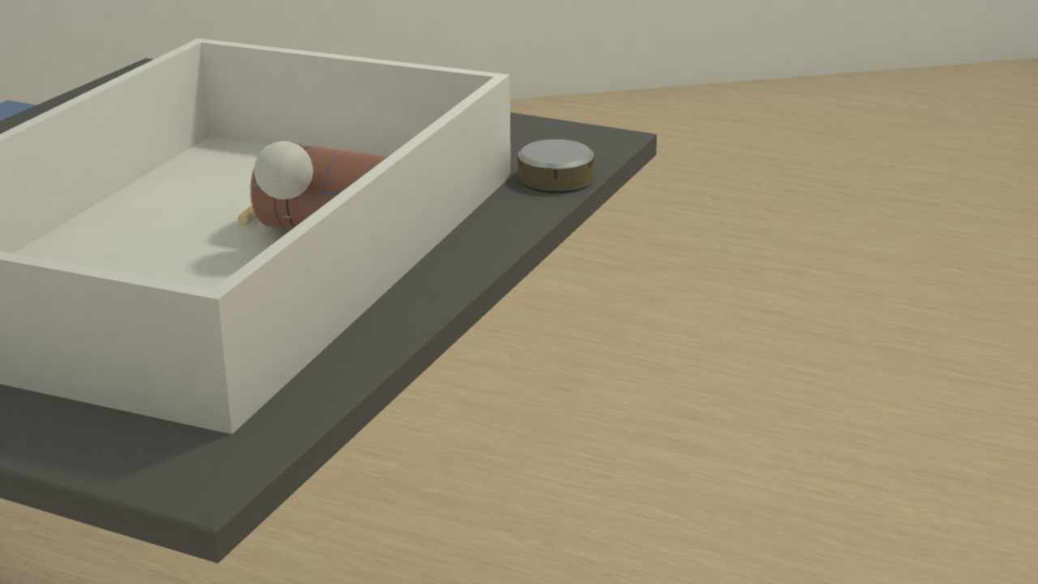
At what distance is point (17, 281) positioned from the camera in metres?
1.209

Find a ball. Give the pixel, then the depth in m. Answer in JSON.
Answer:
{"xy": [283, 169], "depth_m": 1.434}

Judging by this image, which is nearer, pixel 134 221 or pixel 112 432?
pixel 112 432

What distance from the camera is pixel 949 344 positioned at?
3.125 meters

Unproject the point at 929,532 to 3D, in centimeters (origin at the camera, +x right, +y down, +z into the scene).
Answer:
(69.4, 40.6, 251.6)

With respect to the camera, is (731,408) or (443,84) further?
(731,408)

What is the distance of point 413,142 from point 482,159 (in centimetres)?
16.9

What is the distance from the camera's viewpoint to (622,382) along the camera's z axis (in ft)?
9.792

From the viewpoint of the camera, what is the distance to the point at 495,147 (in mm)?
1635

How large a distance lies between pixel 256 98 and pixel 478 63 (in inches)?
109.94

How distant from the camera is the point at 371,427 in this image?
2.833 m

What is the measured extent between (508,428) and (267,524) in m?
0.515

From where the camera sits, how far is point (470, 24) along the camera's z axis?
4450mm

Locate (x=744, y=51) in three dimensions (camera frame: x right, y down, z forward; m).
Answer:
(0.708, -0.757, 4.690)

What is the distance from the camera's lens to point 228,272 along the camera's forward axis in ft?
4.784

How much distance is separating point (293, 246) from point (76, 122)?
0.449 metres

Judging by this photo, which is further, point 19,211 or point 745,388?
point 745,388

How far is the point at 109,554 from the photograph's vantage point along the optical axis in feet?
8.105
